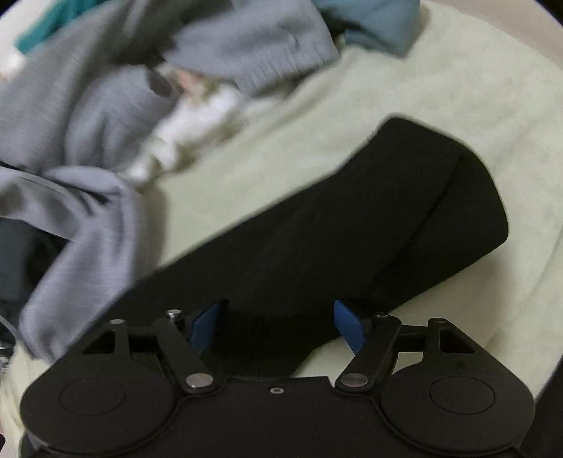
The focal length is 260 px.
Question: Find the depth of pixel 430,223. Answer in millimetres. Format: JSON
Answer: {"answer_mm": 129}

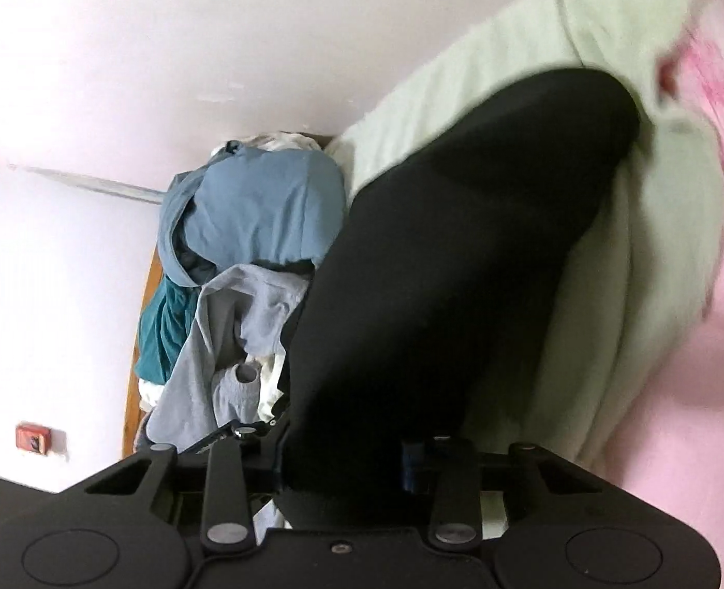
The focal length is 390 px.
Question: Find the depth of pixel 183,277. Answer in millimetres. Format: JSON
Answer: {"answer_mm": 690}

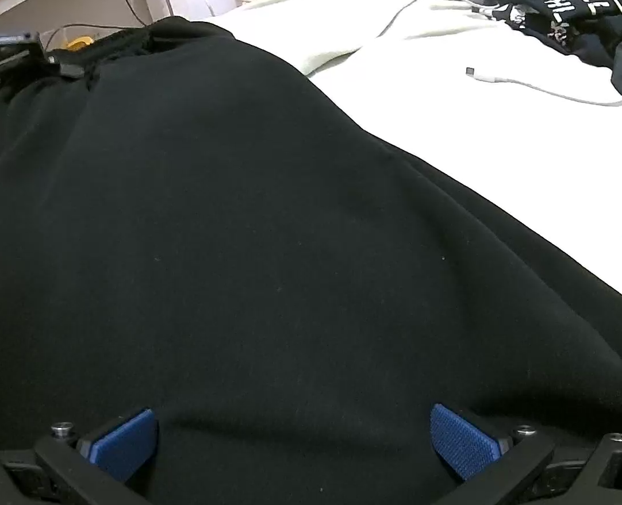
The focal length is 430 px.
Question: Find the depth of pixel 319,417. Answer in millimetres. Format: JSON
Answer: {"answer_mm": 116}

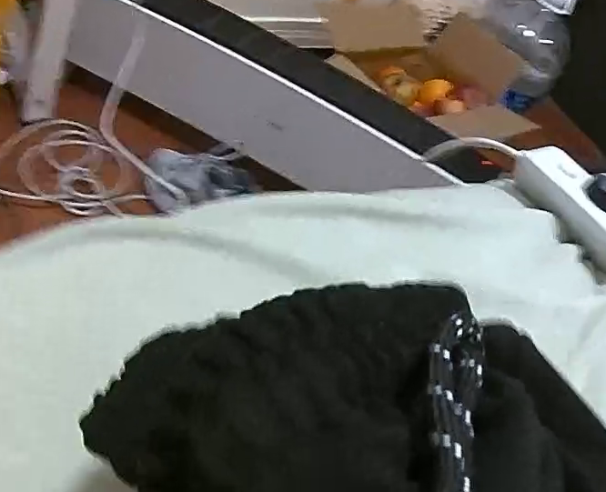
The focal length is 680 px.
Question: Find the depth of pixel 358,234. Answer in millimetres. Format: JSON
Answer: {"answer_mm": 406}

